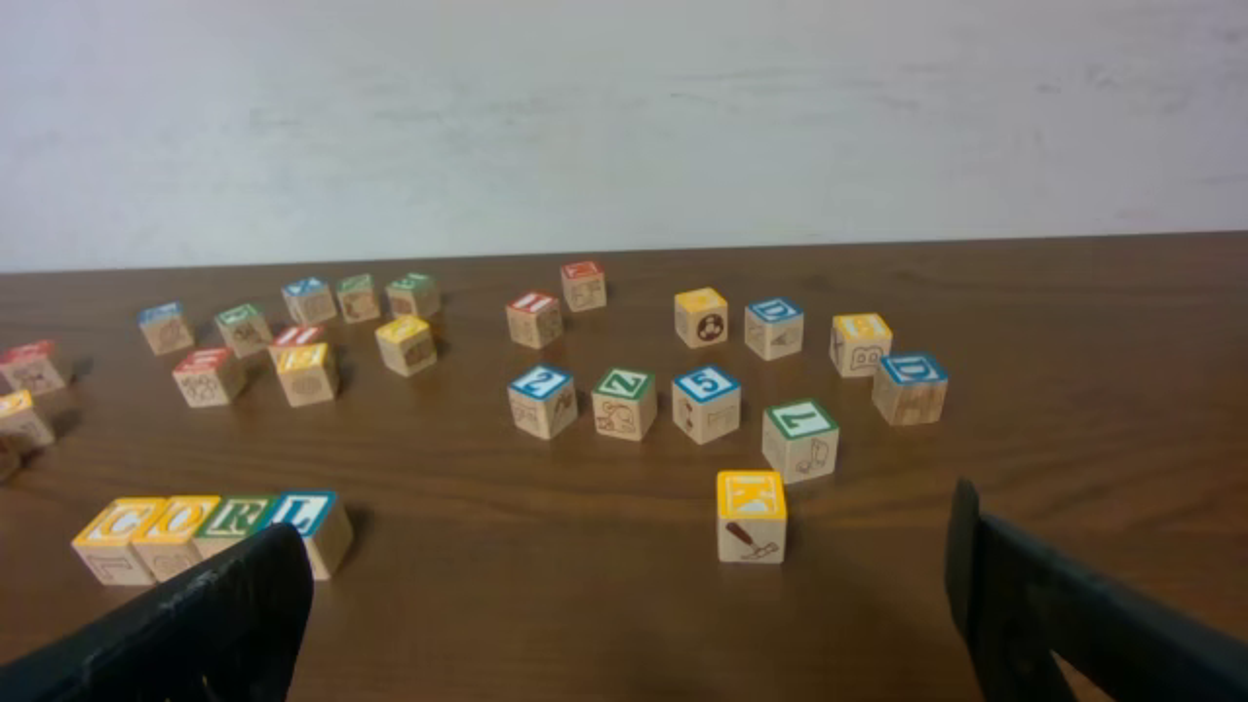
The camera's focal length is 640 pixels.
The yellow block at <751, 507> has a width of 3.0 cm.
